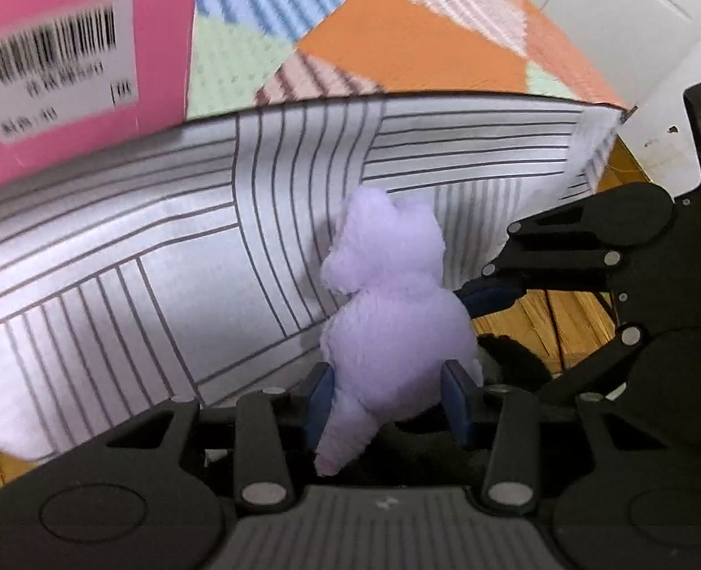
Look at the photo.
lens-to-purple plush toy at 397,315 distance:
16.5 cm.
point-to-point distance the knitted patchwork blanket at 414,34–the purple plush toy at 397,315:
16.5 cm.
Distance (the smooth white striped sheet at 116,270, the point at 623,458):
18.3 cm.
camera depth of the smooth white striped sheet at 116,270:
15.9 cm.
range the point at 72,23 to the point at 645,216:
22.2 cm.
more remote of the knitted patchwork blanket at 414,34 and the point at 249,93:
The knitted patchwork blanket at 414,34.
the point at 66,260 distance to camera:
14.6 cm.
